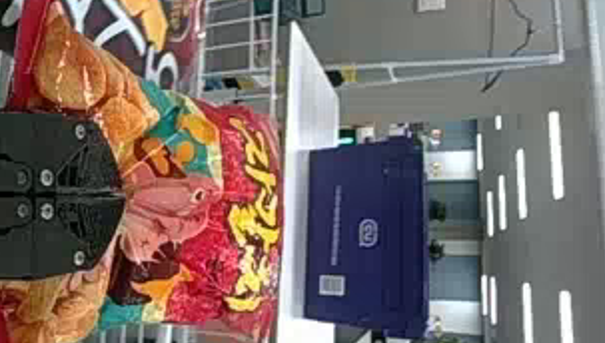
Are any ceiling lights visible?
Yes, several are on.

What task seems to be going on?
The gripper seems to be handling a colorful bag of snacks by a wire rack.

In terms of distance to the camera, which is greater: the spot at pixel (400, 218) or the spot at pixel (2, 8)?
the spot at pixel (400, 218)

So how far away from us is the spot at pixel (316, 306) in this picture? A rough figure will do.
about 119 cm

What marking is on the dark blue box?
It has a small white logo, a line of pale text and a whitish label.

